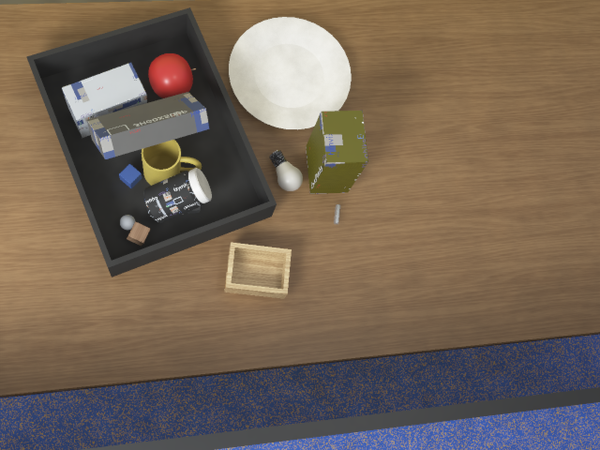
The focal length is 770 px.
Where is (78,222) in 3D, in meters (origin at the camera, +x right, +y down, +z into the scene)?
(-0.385, -0.004, 1.339)

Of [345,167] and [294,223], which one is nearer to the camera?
[345,167]

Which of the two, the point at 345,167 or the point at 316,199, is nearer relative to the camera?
the point at 345,167

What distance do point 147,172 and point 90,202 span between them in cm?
12.0

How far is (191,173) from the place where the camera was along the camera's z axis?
1.296 metres

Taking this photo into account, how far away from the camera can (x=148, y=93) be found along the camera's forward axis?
1.420 metres

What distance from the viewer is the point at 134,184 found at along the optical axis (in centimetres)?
136.1

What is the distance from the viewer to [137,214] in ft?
4.447

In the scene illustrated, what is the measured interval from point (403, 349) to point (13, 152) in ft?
2.522

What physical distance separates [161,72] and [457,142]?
0.575 m

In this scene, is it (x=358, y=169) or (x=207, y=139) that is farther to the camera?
(x=207, y=139)

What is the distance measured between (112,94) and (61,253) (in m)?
0.286

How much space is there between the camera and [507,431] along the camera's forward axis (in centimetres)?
231.2

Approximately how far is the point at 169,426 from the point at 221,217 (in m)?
1.010

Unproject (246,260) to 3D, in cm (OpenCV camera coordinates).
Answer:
(-9.5, 6.2, 136.2)

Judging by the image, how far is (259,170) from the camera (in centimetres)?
133.5

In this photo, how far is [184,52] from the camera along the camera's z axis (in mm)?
1453

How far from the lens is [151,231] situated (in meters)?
1.351

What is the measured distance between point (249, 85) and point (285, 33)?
0.436 ft

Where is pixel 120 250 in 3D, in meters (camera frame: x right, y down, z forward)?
(-0.310, 0.045, 1.334)

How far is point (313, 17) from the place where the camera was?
4.979 ft
